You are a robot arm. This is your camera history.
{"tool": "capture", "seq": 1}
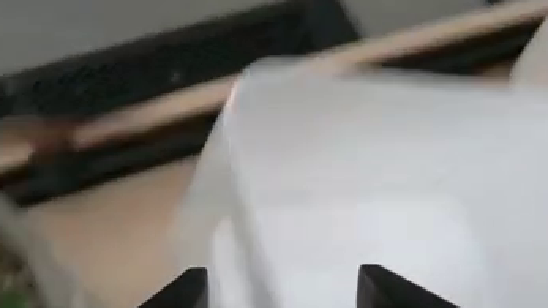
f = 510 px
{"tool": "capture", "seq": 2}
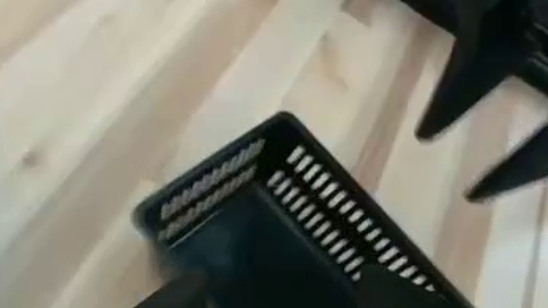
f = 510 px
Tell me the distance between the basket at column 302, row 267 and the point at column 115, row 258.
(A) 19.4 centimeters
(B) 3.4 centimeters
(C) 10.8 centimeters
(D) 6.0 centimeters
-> C
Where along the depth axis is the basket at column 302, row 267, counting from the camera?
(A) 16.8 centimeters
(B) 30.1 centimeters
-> B
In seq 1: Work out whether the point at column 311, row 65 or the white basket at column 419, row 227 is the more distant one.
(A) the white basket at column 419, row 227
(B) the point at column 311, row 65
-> B
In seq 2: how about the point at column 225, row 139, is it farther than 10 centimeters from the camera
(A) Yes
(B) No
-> A
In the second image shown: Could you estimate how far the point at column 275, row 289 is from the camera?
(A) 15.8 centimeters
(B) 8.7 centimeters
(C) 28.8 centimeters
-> C
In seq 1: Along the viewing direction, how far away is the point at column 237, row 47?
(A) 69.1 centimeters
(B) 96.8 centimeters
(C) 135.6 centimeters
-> A
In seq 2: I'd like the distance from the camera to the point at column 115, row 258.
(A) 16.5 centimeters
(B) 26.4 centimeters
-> B
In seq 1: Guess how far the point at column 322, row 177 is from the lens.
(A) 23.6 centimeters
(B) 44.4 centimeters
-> A
